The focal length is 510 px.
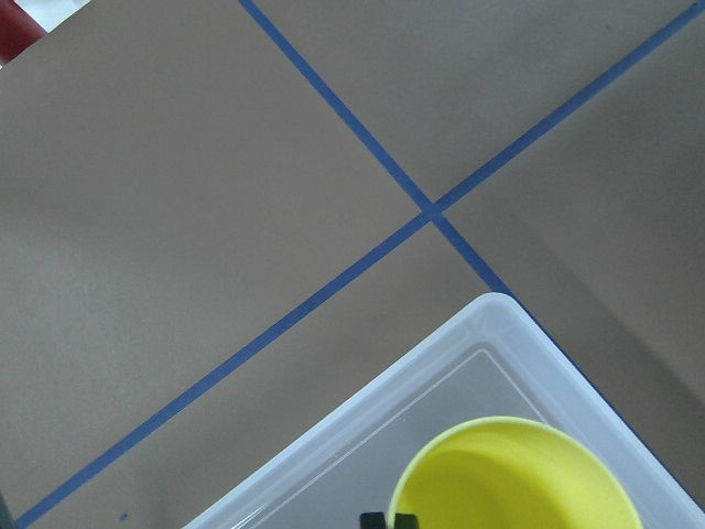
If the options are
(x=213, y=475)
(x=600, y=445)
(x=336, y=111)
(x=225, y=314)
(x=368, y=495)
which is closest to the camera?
(x=600, y=445)

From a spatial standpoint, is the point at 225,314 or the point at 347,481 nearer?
the point at 347,481

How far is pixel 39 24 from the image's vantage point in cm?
55.7

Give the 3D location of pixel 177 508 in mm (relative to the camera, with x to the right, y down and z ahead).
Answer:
(-125, 172, 365)

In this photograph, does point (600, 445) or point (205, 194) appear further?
point (205, 194)

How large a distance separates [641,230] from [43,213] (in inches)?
19.18

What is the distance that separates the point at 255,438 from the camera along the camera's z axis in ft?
1.209

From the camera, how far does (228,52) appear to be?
0.464 meters

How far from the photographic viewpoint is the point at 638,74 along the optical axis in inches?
15.31

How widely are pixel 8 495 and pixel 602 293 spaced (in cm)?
46.5

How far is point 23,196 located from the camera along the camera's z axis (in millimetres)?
463

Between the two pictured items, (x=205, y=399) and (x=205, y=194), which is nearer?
(x=205, y=399)

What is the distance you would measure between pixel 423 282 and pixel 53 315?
1.003 ft

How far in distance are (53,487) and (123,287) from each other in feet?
0.522

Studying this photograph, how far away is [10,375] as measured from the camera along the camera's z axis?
41.8 centimetres

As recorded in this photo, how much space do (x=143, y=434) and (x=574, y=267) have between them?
0.338 meters

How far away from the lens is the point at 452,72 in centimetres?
41.8

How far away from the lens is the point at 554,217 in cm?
37.2

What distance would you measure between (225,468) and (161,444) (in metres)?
0.054

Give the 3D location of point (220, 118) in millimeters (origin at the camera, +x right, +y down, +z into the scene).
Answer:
(-115, -130, 446)

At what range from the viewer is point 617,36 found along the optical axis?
40.0 centimetres

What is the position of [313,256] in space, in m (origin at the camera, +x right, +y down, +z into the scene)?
(-0.031, -0.009, 0.397)

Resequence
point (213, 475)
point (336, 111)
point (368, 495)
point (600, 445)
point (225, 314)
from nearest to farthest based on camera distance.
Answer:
1. point (600, 445)
2. point (368, 495)
3. point (213, 475)
4. point (225, 314)
5. point (336, 111)
